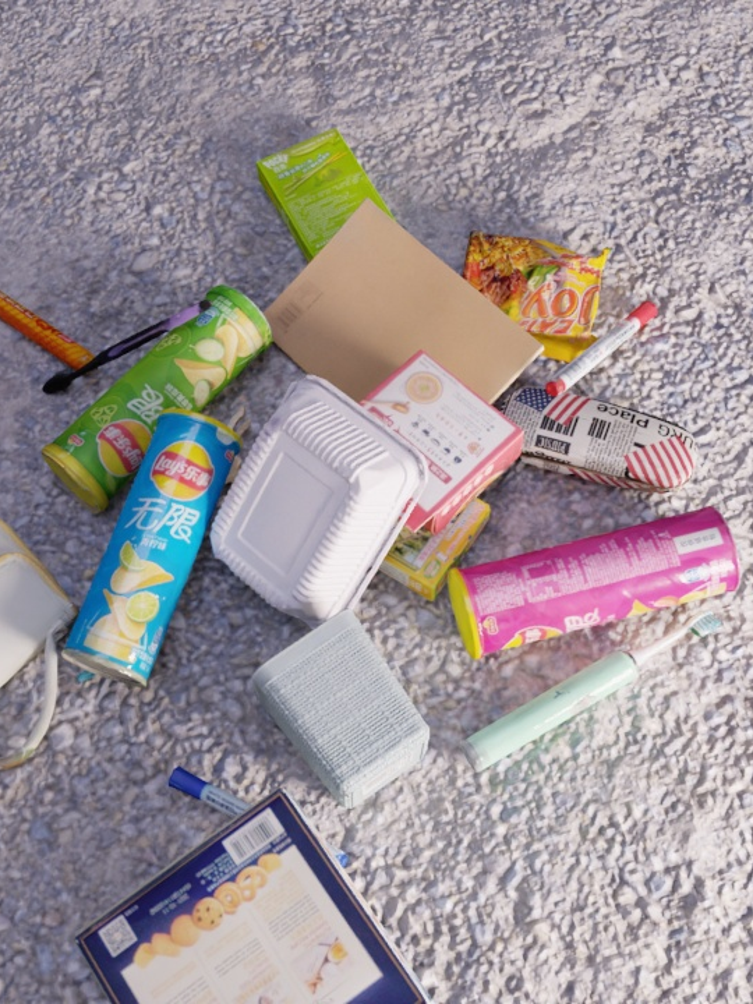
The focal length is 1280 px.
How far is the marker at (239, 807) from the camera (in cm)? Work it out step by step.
Edges: (170, 774), (350, 863)
Physical span parallel to the image plane ≈ 14.9 cm
Apparent span = sqrt((350 - 170)^2 + (863 - 774)^2) = 201 px
Distance = focal length * physical span / apparent span = 1280 * 14.9 / 201 = 94.9 cm
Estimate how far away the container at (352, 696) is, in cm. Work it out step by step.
Edges: (297, 640), (392, 782)
Physical span parallel to the image plane ≈ 12.6 cm
Apparent span = sqrt((392 - 297)^2 + (782 - 640)^2) = 171 px
Distance = focal length * physical span / apparent span = 1280 * 12.6 / 171 = 94.3 cm
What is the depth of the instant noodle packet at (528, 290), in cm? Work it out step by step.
Edges: (463, 275), (599, 300)
Physical span parallel to the image plane ≈ 12.0 cm
Apparent span = sqrt((599 - 463)^2 + (300 - 275)^2) = 138 px
Distance = focal length * physical span / apparent span = 1280 * 12.0 / 138 = 111.3 cm
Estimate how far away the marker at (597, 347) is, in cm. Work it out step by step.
Edges: (548, 393), (656, 304)
Physical span parallel to the image plane ≈ 11.8 cm
Apparent span = sqrt((656 - 548)^2 + (393 - 304)^2) = 140 px
Distance = focal length * physical span / apparent span = 1280 * 11.8 / 140 = 107.9 cm
